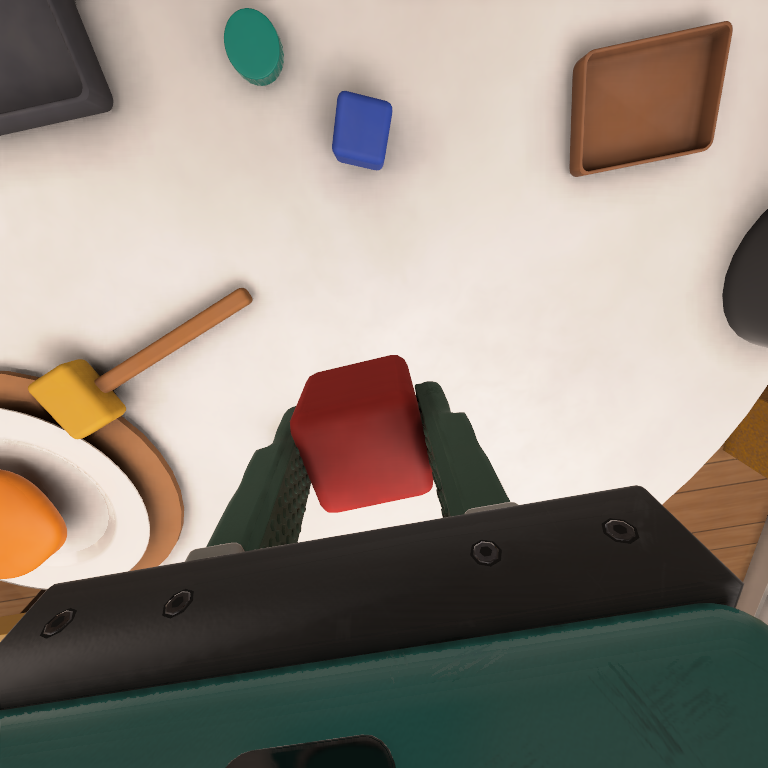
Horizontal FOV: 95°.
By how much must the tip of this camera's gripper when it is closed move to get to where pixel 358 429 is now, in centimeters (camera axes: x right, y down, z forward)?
(-0.1, 0.2, -3.5)

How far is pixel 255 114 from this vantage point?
31.7 centimetres

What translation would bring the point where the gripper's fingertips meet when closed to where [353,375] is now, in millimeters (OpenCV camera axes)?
(-4, -16, -14)

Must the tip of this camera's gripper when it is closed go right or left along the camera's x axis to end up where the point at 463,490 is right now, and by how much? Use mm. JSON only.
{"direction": "right", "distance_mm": 27}

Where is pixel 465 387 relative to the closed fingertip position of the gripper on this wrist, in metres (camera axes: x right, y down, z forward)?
(0.109, -0.009, 0.285)

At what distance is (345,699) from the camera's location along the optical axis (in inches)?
1.61

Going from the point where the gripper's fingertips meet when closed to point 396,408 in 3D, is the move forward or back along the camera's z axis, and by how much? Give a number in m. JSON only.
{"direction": "back", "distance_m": 0.037}

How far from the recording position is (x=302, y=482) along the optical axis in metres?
0.122

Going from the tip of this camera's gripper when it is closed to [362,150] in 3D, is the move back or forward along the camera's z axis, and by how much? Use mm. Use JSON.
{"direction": "forward", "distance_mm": 139}

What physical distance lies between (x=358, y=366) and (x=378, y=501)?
5.3 centimetres

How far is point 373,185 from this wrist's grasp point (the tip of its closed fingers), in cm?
28.1

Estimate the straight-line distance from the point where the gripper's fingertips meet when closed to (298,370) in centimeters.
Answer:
28.5

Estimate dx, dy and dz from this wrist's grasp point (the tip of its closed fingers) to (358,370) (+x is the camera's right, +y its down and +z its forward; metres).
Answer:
(-0.002, -0.018, -0.011)

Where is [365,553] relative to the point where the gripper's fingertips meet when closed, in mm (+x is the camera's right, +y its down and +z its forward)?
(5, 16, -93)

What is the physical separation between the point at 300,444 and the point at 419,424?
0.134 ft

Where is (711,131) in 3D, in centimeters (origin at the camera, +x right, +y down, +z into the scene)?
(29.2, -22.5, 31.5)

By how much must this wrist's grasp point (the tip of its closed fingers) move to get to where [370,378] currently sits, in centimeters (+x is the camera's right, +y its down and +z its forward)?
(0.3, -1.5, -2.1)

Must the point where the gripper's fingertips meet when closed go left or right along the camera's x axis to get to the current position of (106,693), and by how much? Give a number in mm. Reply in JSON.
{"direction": "left", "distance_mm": 31}

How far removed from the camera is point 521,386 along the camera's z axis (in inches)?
17.29

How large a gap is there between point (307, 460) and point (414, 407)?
0.136 feet
